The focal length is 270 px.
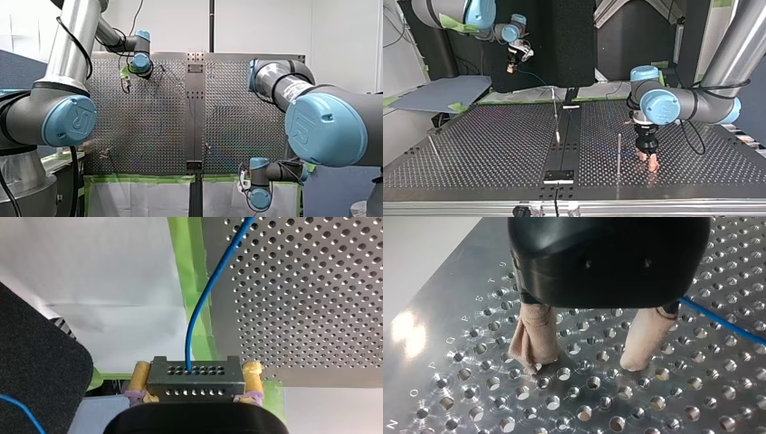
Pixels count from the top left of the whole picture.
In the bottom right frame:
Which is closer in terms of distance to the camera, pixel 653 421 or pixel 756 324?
pixel 653 421

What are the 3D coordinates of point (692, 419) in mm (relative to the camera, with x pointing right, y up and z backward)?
(67, -50, -161)

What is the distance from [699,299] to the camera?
0.697ft

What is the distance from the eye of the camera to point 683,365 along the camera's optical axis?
0.594ft

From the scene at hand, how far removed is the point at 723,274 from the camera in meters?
0.227

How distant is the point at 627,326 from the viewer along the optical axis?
19.9cm

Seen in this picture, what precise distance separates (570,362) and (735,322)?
4.88 inches

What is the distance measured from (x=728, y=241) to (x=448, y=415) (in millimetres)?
265

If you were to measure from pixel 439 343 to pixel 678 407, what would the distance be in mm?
163

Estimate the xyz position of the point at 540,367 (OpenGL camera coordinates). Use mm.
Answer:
(-24, -22, -180)

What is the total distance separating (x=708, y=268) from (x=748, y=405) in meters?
0.118

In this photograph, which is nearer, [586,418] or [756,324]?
[586,418]

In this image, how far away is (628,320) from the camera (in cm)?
20.2

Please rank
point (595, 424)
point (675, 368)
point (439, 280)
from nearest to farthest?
point (595, 424)
point (675, 368)
point (439, 280)

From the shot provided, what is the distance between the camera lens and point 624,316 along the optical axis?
0.667ft

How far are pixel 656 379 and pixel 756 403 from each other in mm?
60

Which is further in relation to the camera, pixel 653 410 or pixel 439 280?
pixel 439 280

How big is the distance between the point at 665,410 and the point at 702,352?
2.02 inches

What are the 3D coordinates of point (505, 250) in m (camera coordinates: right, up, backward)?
(-0.064, 0.073, -0.243)

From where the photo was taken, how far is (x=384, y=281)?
22.5 cm

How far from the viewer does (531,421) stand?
0.161 meters

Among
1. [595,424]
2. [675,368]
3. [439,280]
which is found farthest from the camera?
[439,280]

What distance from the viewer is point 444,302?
0.211 metres
